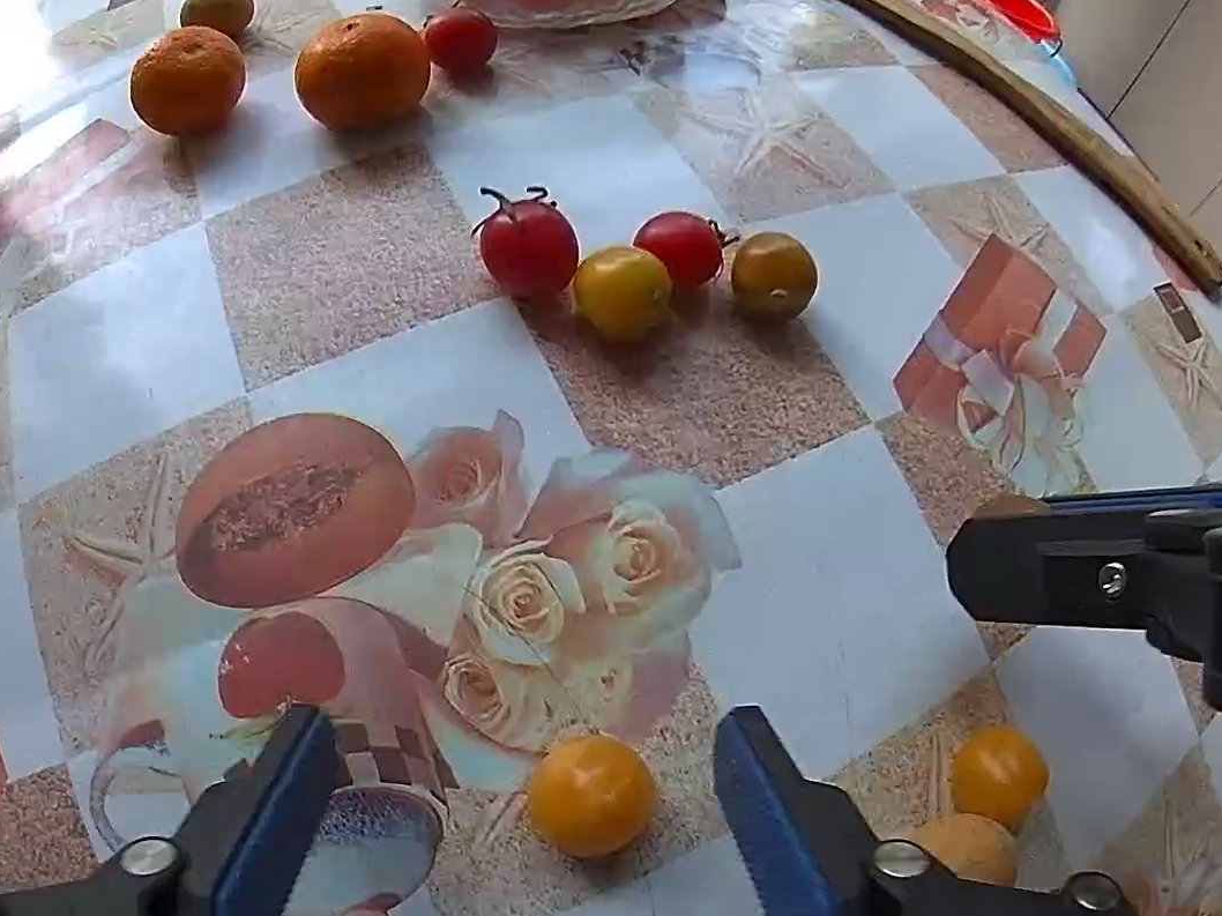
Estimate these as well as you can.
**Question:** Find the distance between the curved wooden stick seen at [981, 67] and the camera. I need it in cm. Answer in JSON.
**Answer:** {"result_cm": 20.4}

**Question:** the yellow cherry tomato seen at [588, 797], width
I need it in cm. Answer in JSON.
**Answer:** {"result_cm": 2.3}

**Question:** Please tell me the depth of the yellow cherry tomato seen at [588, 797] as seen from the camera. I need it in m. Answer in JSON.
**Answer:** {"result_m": 0.114}

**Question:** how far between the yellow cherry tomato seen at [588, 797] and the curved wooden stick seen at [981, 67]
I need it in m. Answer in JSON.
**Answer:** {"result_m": 0.312}

